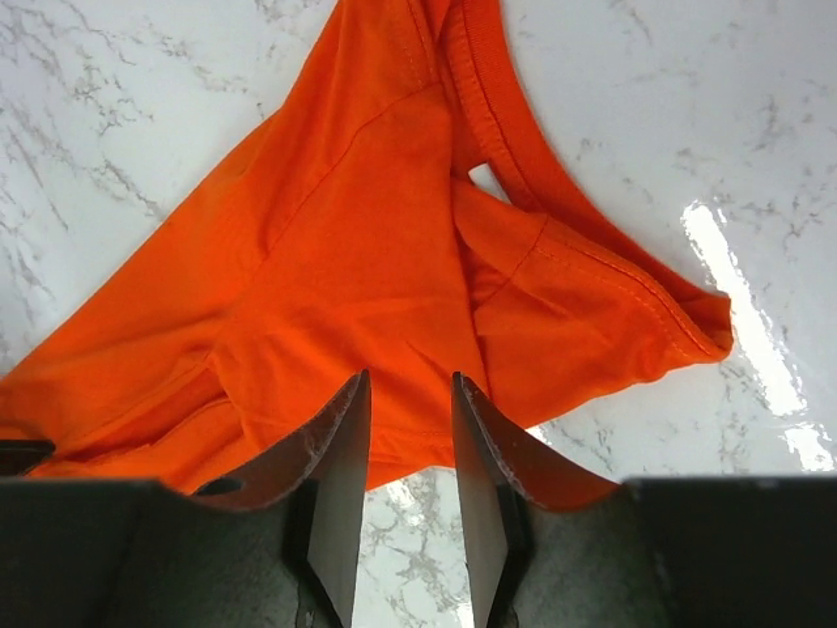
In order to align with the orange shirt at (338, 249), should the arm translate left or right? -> left
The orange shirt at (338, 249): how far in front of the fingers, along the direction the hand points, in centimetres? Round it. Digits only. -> 12
